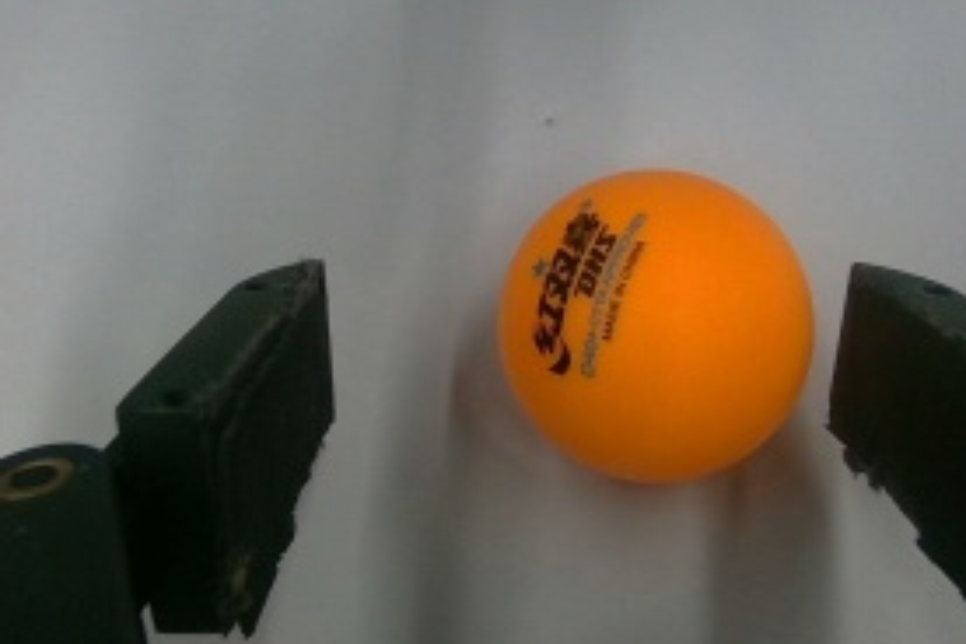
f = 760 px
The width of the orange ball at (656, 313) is 3.8 centimeters.
